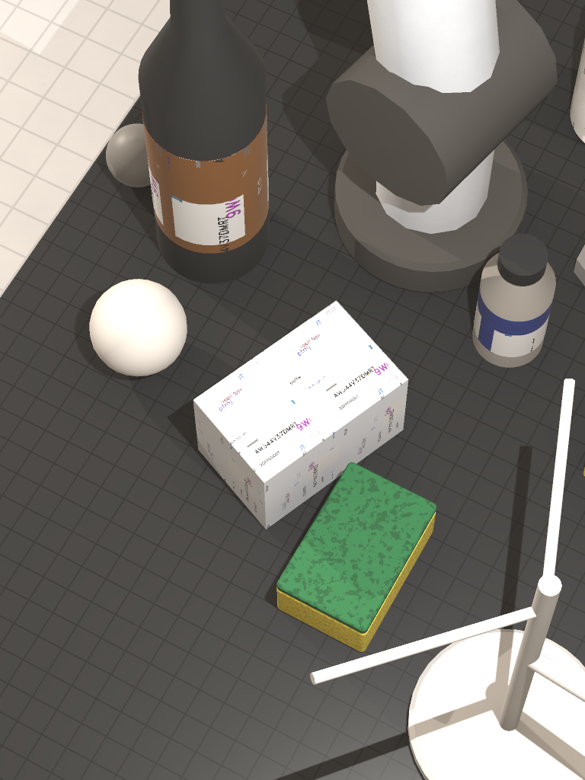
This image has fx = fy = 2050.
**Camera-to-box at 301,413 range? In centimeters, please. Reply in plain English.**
The distance between the lens and the box at 301,413 is 125 centimeters.

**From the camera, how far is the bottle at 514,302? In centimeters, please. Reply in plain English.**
The distance between the lens and the bottle at 514,302 is 127 centimeters.

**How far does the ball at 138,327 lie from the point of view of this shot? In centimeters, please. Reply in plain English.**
The ball at 138,327 has a depth from the camera of 129 centimeters.

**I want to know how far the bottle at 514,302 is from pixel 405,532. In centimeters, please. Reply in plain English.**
Measured point to point, the bottle at 514,302 and pixel 405,532 are 16 centimeters apart.

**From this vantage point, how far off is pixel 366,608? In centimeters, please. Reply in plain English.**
As far as I can tell, pixel 366,608 is 123 centimeters from the camera.

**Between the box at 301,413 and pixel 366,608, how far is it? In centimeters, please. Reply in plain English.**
A string stretched from pixel 366,608 to the box at 301,413 would measure 12 centimeters.

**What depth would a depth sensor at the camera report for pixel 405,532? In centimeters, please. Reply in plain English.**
Relative to the camera, pixel 405,532 sits at a depth of 125 centimeters.

